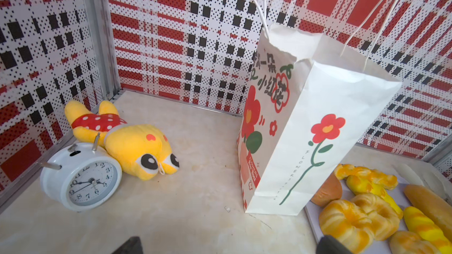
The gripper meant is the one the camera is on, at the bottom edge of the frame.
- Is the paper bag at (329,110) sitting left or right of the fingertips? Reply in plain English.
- Right!
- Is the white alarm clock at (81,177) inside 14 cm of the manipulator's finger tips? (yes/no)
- No
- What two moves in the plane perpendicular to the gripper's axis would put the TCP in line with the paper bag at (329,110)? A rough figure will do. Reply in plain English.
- The in-plane displacement from the gripper axis to the paper bag at (329,110) amounts to 12 cm to the right and 3 cm up.
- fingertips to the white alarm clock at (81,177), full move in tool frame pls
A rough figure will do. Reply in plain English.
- The gripper should go 21 cm to the left, 6 cm down and 15 cm forward.
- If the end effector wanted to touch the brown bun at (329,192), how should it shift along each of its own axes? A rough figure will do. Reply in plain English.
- Measured from the fingertips in gripper coordinates, the brown bun at (329,192) lies 21 cm to the right, 16 cm down and 23 cm forward.
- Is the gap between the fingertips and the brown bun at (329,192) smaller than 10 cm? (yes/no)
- No
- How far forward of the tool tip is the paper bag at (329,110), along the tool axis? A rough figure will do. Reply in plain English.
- 14 cm in the pointing direction.
